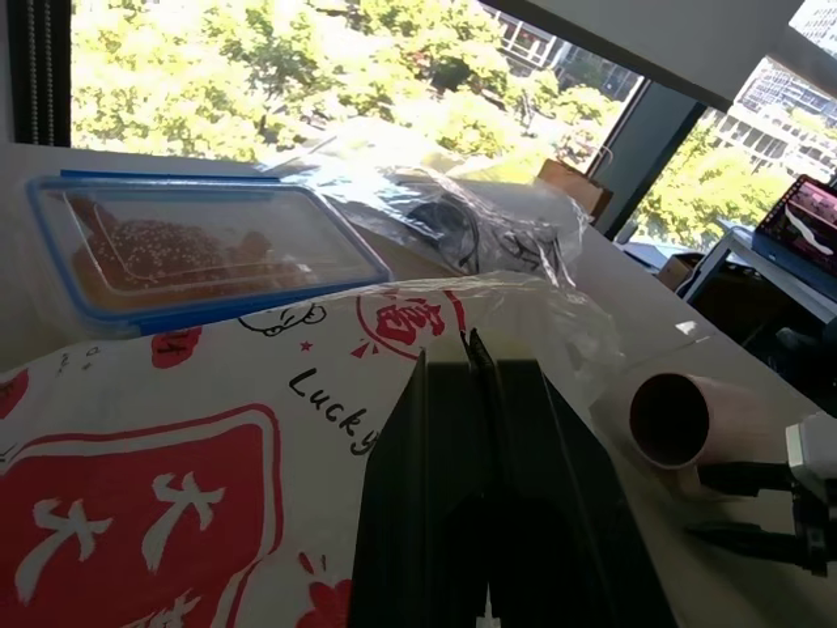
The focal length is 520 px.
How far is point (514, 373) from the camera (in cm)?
7.7
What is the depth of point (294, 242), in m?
0.38
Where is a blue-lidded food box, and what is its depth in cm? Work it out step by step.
Location: (152, 255)
Edges: (47, 257), (377, 257)
Span in the image = 377 − 47 = 330 px
Physical span ≈ 21.0 cm
Depth = focal length × physical span / span in the image = 520 × 21.0 / 330 = 33.1 cm
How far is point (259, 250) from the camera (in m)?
0.36
